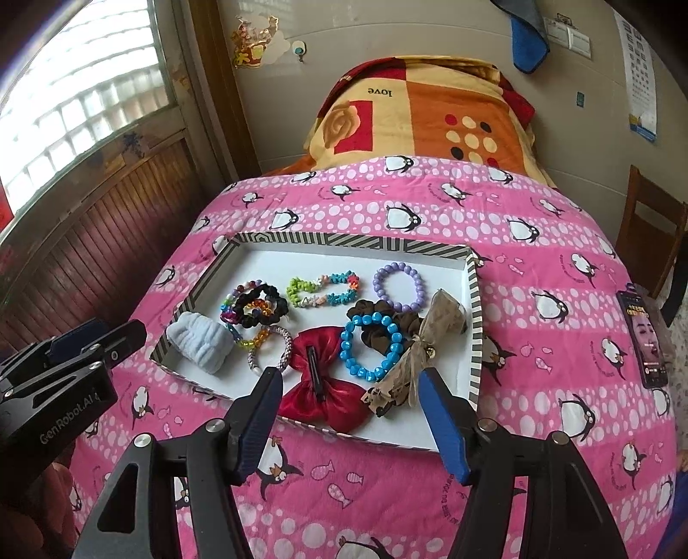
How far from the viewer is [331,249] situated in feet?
1.125

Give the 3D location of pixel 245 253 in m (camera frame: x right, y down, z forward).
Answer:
(-0.155, -0.080, 0.382)

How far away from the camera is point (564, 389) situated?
19.2 centimetres

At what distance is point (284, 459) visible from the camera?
0.646 feet

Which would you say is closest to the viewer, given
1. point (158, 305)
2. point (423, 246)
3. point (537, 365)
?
point (537, 365)

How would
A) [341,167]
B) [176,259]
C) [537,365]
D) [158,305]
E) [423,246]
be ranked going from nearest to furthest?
[537,365] < [423,246] < [158,305] < [176,259] < [341,167]

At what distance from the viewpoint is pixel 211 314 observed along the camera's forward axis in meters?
0.313

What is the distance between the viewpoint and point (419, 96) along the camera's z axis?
444 millimetres

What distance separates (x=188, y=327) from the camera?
10.11 inches

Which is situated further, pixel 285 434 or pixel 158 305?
pixel 158 305

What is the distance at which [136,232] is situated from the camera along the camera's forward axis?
43.1 cm

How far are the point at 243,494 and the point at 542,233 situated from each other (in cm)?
49.9

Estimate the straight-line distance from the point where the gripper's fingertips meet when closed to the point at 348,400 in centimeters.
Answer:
9.3

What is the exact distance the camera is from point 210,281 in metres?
0.326

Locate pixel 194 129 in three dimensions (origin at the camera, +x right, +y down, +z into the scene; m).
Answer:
(-0.409, -0.475, 0.512)

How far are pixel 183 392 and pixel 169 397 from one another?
2.3 centimetres

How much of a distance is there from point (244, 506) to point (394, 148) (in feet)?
1.924

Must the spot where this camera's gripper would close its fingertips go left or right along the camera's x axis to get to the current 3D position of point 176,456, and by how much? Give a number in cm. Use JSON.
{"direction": "left", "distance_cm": 5.3}

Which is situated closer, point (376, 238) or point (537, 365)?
point (537, 365)

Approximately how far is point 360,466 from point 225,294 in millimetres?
271

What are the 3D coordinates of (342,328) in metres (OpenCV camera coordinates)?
(-0.004, 0.024, 0.264)

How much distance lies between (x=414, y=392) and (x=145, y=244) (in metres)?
0.611

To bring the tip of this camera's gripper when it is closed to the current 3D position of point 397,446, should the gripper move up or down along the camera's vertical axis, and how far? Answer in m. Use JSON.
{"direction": "down", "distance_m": 0.062}

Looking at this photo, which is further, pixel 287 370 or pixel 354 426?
pixel 287 370

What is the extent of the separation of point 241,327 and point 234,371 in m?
0.057

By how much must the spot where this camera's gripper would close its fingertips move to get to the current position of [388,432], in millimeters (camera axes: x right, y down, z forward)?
(34, 70, 72)

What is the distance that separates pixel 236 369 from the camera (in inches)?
10.12
